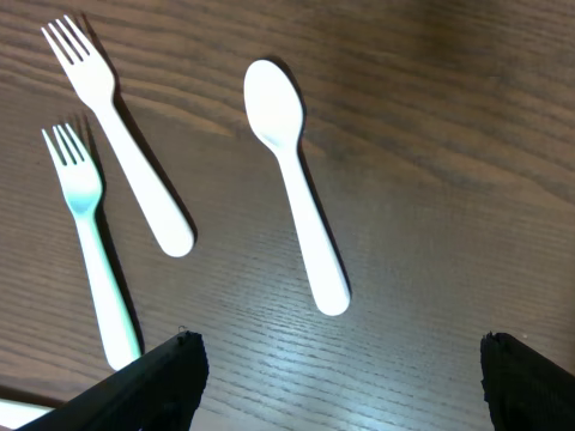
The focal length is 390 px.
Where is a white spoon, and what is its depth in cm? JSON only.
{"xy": [273, 105], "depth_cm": 23.5}
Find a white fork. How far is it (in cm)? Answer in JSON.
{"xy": [82, 61], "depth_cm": 24.2}
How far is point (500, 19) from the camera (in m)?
0.235
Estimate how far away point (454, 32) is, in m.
0.237
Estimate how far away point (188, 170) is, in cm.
24.8
